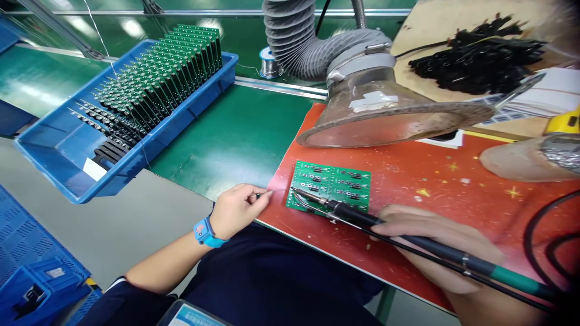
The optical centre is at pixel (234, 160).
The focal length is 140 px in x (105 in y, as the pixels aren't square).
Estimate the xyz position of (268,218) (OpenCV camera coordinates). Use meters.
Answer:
(0.064, 0.144, 0.263)

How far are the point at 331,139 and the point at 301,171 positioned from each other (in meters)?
0.101

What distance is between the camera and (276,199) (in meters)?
0.270

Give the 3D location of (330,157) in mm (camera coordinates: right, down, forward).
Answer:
(194, -7, 284)

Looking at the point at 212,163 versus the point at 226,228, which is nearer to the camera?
the point at 226,228

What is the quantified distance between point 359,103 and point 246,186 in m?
0.200

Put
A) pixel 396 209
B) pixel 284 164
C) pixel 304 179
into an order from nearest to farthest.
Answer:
pixel 396 209 → pixel 304 179 → pixel 284 164

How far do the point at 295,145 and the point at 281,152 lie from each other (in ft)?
0.117

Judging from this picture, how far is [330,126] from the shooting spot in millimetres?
166

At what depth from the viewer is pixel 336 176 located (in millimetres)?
250

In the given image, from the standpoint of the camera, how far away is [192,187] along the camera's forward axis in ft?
1.020

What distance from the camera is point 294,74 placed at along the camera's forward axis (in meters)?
0.300

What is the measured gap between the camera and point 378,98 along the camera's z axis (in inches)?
6.04

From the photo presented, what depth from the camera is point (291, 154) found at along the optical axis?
0.298m

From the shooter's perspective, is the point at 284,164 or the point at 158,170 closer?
the point at 284,164

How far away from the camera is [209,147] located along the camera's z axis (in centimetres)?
34.3

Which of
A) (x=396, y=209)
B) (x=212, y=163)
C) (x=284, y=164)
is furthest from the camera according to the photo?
(x=212, y=163)

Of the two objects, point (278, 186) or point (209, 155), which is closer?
point (278, 186)

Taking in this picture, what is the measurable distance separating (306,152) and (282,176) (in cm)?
8.6

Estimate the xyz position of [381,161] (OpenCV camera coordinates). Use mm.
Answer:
(278, 2, 265)

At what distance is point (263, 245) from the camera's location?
294 millimetres

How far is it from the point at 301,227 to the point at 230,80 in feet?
1.614

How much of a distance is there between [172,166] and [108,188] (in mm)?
139
